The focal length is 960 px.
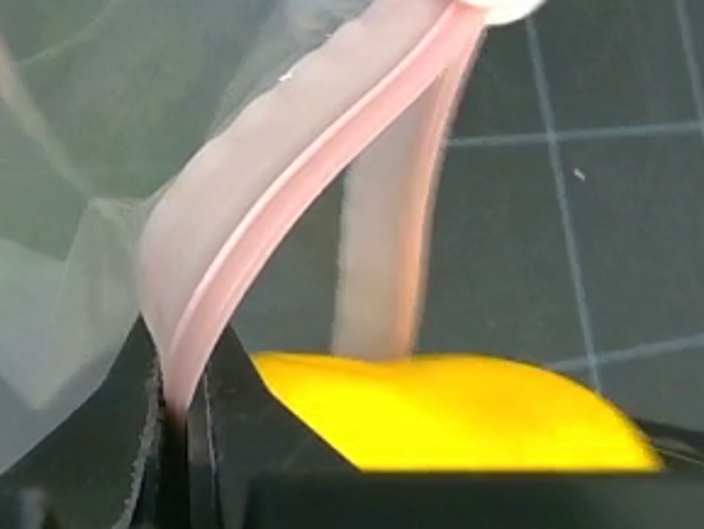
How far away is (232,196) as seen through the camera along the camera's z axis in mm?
124

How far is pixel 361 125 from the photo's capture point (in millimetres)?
123

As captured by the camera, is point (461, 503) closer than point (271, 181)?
Yes

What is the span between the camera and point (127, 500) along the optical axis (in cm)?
7.7

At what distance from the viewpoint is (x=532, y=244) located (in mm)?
465

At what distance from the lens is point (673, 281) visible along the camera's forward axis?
1.662 ft

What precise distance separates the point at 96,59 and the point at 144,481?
0.31 metres

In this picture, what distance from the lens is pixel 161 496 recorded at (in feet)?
0.28

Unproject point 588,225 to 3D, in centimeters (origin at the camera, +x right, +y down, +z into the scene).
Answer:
(11.2, -1.9, 48.4)

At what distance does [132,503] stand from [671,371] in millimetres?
457

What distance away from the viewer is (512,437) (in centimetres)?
16.6

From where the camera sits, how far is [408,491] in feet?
0.12

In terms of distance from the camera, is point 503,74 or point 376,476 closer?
point 376,476

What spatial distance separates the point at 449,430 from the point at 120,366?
0.208 ft

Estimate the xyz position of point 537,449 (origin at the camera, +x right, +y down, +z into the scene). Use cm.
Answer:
(3.0, 3.0, 16.5)

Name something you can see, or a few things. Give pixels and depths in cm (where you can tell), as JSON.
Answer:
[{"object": "zip-top bag", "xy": [35, 45], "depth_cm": 35.4}, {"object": "zipper", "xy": [266, 227]}]

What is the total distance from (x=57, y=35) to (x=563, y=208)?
253mm

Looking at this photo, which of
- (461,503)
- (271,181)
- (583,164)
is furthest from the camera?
(583,164)
